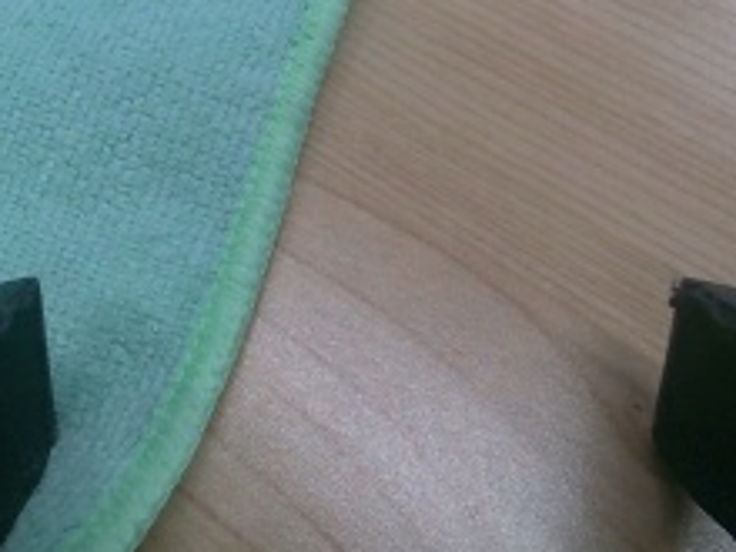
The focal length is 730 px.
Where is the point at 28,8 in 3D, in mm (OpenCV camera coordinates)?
(-55, -44, 113)

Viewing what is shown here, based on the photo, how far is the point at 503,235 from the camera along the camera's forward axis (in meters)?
0.116

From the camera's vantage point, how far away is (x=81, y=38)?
0.110 metres

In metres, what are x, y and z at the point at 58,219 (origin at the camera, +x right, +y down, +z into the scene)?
(-0.042, -0.008, 0.096)

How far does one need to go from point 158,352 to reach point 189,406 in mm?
11

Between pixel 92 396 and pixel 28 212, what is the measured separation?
0.093 ft

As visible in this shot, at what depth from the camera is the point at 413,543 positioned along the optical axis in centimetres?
9.6

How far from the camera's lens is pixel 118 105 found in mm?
103

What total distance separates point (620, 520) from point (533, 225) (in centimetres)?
4.4

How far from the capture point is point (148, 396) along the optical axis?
0.288 feet

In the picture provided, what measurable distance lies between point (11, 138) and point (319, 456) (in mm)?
63

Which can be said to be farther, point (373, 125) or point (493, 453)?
point (373, 125)

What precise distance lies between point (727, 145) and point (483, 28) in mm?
46

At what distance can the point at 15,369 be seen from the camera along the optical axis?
0.244ft

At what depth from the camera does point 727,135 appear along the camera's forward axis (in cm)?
12.8

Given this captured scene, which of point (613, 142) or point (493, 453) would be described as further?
point (613, 142)

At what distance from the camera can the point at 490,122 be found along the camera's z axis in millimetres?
126

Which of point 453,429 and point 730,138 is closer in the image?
point 453,429

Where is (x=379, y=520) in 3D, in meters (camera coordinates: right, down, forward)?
(0.001, 0.032, 0.096)

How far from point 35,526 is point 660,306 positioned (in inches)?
3.59

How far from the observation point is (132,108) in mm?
103
